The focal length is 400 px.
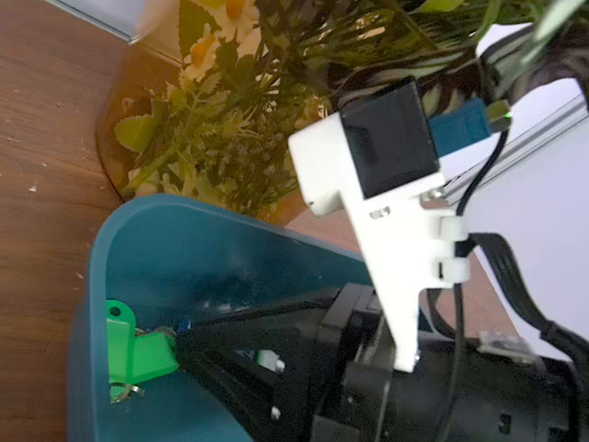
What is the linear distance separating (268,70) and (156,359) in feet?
0.468

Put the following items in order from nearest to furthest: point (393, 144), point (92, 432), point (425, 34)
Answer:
point (92, 432) < point (393, 144) < point (425, 34)

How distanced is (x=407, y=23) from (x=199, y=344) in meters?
0.151

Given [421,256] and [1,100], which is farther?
[1,100]

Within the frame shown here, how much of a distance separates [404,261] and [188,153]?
140 millimetres

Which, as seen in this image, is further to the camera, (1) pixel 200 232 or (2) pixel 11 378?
(1) pixel 200 232

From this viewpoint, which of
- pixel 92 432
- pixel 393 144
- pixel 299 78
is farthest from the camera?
pixel 299 78

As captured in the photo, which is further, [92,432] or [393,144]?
[393,144]

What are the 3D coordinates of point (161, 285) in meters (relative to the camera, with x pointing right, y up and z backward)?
(-0.072, -0.033, -0.206)

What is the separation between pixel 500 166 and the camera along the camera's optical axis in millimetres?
761

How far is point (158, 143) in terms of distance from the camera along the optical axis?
23.1 centimetres

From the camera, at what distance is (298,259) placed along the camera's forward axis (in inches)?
9.44

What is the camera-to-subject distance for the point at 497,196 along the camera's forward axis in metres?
0.761

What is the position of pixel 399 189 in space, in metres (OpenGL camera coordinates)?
(0.032, 0.008, -0.140)

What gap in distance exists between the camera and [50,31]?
283 millimetres

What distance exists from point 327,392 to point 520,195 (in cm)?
69.2

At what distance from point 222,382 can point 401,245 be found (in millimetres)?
96

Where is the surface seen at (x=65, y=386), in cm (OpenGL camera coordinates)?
(-10.3, -7.0, -15.8)

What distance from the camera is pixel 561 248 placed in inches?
27.14

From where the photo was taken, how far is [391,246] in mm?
142

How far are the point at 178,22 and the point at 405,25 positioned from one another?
0.335ft

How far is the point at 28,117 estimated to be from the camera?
22.6 centimetres

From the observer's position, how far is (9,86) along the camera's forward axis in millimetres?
229
